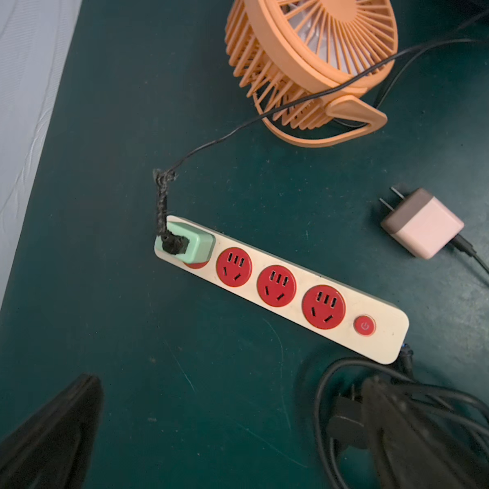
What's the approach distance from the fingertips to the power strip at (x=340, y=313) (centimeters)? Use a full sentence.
The axial distance from the jaws to the power strip at (x=340, y=313) is 12.2 cm.
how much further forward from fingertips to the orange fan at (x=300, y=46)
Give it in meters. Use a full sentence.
The axial distance from the jaws to the orange fan at (x=300, y=46) is 0.146 m.
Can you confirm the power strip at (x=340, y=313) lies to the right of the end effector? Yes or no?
Yes.
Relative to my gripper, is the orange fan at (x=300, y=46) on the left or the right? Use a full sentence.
In this image, the orange fan at (x=300, y=46) sits on the gripper's right.
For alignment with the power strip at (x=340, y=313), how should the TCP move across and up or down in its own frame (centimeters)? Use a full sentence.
Aligning the claw with the power strip at (x=340, y=313) in the gripper's own frame takes 9.4 cm to the right and 7.4 cm down.
